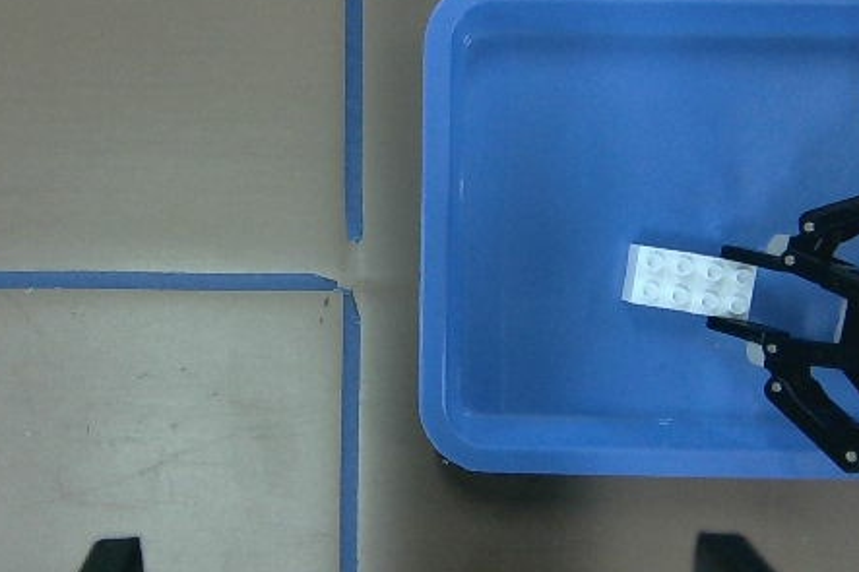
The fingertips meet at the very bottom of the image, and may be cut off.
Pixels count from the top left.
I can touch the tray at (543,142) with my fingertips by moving 92 millimeters right, 63 millimeters up and 358 millimeters forward.
